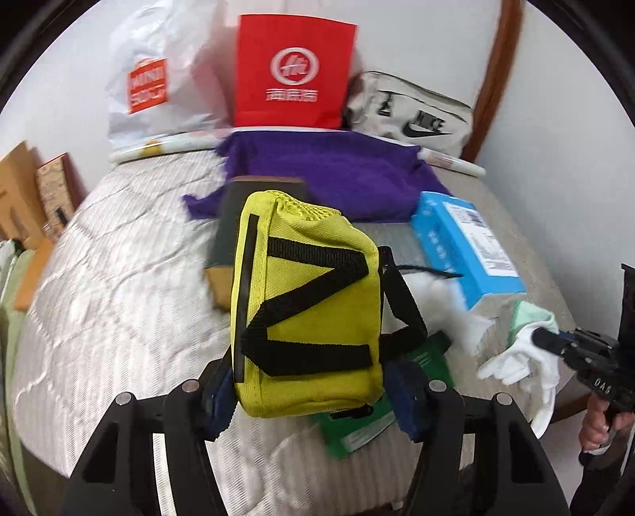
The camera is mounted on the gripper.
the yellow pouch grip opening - 6 centimetres
